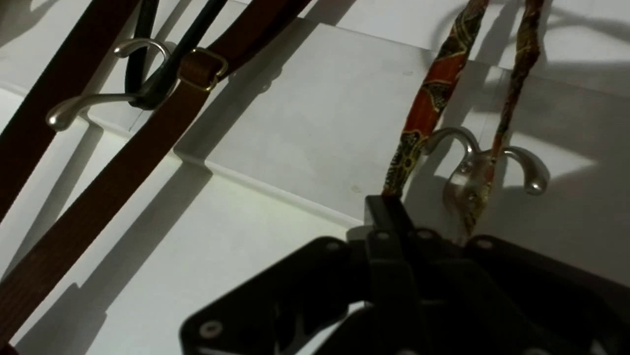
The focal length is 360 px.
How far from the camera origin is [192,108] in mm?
223

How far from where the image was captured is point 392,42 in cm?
27.0

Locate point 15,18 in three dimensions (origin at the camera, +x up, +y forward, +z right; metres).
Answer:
(0.149, 0.333, -0.279)

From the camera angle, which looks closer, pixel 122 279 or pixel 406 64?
pixel 122 279

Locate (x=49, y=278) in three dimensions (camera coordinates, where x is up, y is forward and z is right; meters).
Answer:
(-0.053, 0.196, -0.145)

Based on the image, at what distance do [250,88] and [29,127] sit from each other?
0.510ft

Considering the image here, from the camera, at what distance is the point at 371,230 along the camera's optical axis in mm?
139

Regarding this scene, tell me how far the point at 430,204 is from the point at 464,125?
60 mm

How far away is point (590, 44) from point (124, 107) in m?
0.339

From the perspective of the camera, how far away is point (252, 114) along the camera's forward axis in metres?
0.257

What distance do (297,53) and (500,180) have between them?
168 millimetres

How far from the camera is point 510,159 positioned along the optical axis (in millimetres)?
222

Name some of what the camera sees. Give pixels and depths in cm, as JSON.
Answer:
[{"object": "silver double hook", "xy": [456, 194], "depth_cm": 21.6}, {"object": "patterned strap", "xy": [431, 103], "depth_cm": 17.9}]

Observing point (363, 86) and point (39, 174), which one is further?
point (39, 174)

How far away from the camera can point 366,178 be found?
231mm

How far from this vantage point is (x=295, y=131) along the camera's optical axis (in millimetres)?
249

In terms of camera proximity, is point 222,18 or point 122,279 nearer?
point 122,279

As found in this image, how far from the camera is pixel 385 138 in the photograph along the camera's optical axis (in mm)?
240
